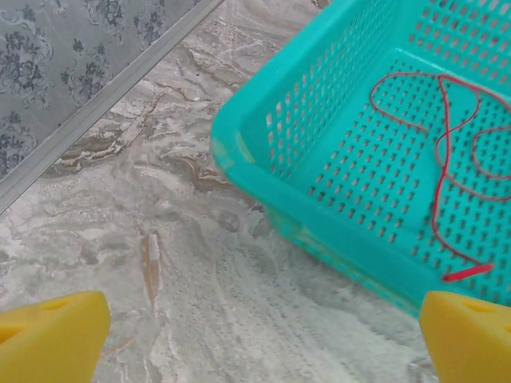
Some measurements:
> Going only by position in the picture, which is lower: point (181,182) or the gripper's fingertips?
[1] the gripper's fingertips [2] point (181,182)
1
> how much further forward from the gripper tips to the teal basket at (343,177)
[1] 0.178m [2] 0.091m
1
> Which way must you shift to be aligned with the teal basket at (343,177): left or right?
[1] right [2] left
1
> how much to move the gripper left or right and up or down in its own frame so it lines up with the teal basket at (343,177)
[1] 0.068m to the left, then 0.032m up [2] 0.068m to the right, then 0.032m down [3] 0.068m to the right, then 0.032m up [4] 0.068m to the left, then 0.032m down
2
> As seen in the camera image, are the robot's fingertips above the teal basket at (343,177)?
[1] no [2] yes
1
